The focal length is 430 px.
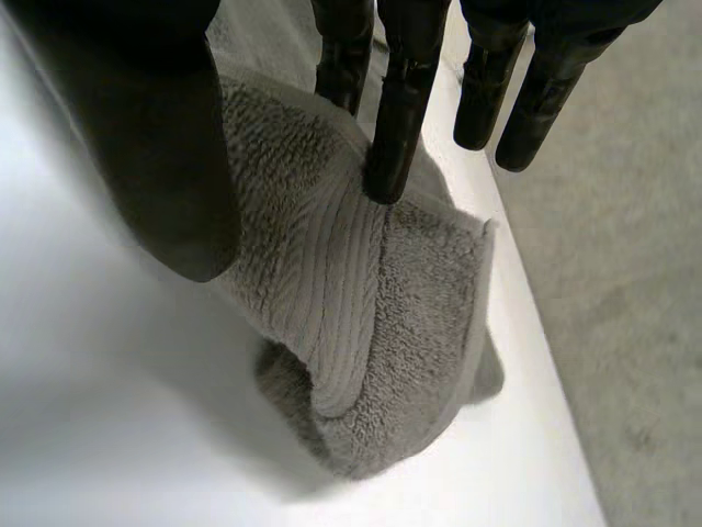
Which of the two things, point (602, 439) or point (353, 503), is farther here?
point (602, 439)

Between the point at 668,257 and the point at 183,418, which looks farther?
the point at 668,257

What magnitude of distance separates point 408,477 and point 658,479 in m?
0.377

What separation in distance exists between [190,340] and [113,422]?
6.2 centimetres

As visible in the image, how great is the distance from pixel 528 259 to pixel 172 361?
0.624 meters

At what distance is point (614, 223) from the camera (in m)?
0.657

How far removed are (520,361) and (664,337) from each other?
0.643ft

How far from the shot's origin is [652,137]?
66.6 centimetres

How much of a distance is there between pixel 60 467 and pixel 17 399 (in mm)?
39

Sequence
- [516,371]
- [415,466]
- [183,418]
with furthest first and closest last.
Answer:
1. [516,371]
2. [415,466]
3. [183,418]

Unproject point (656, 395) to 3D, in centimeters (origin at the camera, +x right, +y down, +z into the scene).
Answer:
(39.7, 17.4, 54.9)

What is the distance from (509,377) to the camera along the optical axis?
0.523 metres

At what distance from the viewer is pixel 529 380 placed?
555 mm

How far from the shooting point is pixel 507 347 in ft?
1.804

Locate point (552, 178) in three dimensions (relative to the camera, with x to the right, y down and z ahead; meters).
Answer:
(0.359, -0.142, 0.752)

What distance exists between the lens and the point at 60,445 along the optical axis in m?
0.211

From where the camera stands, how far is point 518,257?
28.51 inches

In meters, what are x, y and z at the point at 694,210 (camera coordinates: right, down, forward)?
(0.484, -0.069, 0.596)

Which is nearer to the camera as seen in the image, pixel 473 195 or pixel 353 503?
pixel 353 503

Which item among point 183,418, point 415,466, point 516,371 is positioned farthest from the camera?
point 516,371

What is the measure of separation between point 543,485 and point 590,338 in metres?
0.242

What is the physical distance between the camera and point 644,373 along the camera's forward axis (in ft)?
1.858

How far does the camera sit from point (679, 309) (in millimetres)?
567
